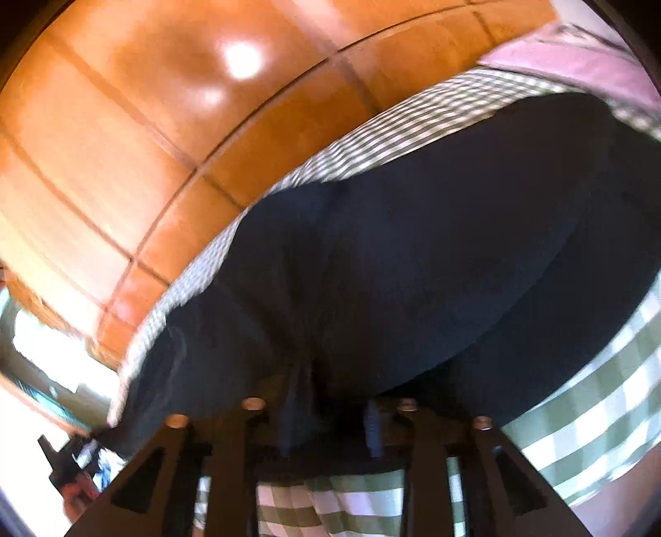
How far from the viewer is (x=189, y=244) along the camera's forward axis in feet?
2.083

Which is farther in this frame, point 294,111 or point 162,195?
point 162,195

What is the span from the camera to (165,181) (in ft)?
1.628

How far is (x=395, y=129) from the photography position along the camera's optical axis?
1.038 ft

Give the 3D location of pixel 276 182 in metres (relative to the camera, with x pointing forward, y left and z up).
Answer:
(0.546, 0.115, 0.241)

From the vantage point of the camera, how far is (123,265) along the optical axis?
0.644m

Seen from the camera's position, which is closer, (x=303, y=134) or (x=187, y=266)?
(x=303, y=134)

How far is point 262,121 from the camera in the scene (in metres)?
0.442

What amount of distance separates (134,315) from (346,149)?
976mm

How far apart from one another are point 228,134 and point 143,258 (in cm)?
47.4

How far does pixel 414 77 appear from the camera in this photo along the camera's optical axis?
1.261 feet

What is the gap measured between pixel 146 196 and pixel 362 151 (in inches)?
21.78

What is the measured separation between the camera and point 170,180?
499 mm

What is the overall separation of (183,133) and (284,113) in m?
0.233

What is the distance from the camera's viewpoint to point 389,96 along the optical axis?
0.419 m

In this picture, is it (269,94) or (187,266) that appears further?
(187,266)

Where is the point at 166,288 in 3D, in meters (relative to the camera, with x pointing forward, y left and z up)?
(0.731, 0.533, -0.005)
